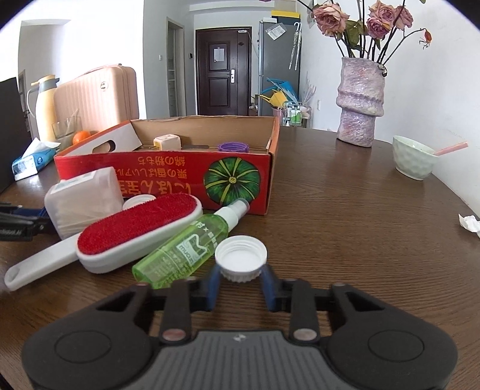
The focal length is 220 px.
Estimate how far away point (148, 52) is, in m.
2.125
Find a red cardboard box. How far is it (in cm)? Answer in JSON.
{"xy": [212, 175], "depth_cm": 21.8}
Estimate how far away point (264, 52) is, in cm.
231.7
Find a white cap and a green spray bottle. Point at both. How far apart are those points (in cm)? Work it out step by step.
White cap: pixel (232, 213), depth ≈ 20.3 cm
Green spray bottle: pixel (179, 257), depth ≈ 15.1 cm
Gap in the image plane ≈ 4.8 cm
Depth gap = 20.3 - 15.1 = 5.2 cm
Distance = √(gap in the image plane² + depth gap²) = √(4.8² + 5.2²) = 7.1 cm
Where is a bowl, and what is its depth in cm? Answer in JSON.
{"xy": [415, 160], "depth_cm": 32.2}
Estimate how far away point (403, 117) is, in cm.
51.6
